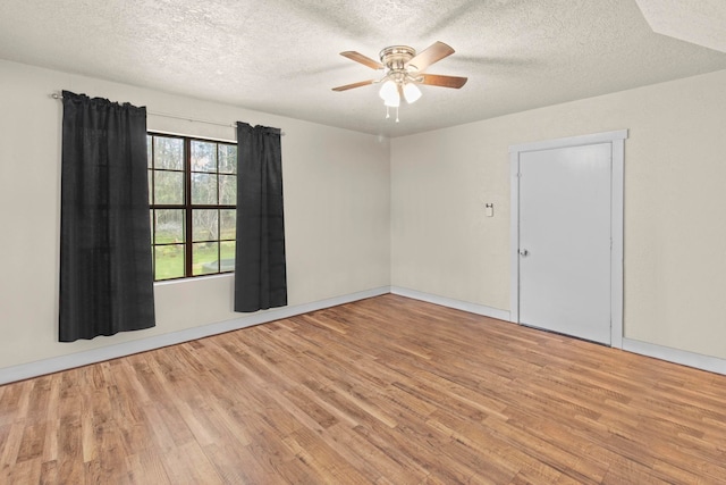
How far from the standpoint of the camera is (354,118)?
4.76 metres

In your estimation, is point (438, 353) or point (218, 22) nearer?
point (218, 22)

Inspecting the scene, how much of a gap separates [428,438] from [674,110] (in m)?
3.56

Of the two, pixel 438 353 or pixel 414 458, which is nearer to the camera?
pixel 414 458

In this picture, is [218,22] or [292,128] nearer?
[218,22]

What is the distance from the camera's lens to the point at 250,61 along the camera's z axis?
2918mm

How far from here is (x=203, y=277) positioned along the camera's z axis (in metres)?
4.11

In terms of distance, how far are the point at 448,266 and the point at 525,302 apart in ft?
3.87

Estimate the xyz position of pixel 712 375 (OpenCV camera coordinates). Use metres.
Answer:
(2.97, 1.12, 3.12)

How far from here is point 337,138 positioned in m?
5.30

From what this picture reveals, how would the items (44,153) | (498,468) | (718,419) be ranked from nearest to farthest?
(498,468)
(718,419)
(44,153)

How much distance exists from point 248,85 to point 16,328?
2.85 meters

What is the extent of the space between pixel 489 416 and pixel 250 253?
9.78 feet

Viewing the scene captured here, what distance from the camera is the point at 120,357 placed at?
11.6 ft

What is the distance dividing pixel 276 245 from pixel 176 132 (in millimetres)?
1628

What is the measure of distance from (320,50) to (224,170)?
2122mm

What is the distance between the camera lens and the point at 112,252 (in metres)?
3.35

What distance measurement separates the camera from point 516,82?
337 centimetres

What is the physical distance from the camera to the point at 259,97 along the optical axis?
385 cm

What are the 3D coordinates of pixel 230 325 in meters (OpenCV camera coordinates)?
(-1.55, 0.97, 4.33)

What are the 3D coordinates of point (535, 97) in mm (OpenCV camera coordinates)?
(1794, -1506, 3822)

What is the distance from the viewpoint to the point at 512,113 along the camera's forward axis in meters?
4.45

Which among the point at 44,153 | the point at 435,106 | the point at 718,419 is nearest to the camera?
the point at 718,419
